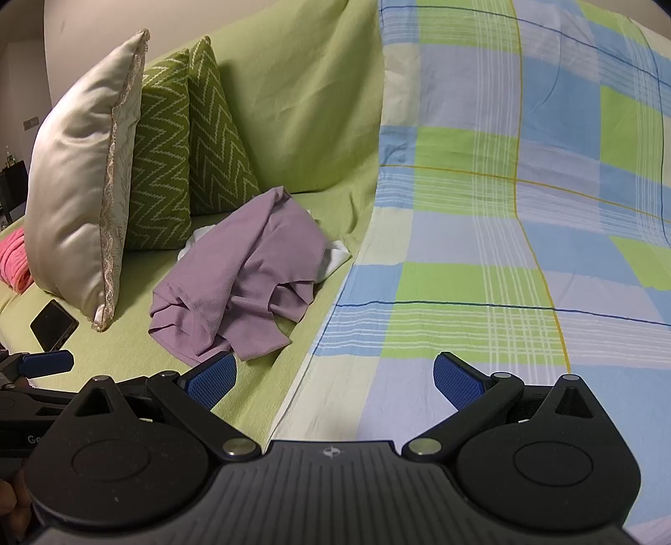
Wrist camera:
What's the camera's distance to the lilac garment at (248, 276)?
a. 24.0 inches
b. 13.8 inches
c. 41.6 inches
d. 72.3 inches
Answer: b
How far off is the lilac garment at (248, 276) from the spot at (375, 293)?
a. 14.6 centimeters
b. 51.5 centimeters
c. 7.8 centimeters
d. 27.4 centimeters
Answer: a
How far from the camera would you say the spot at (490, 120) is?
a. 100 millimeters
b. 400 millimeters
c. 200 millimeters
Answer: b
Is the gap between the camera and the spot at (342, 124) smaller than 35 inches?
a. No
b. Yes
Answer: b
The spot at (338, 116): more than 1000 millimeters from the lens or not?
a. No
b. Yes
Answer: a
